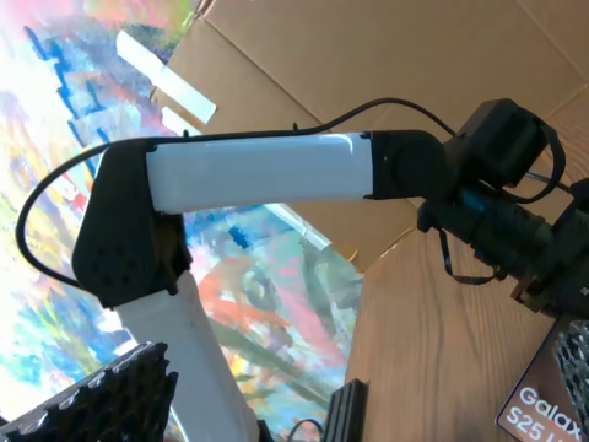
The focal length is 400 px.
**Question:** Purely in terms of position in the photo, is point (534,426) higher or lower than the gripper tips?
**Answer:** lower

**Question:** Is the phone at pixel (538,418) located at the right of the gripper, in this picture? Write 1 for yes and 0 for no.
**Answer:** 1

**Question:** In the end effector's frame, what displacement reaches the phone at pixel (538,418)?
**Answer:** right by 14.3 cm, down by 19.1 cm, forward by 14.0 cm

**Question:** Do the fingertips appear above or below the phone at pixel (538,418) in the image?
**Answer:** above

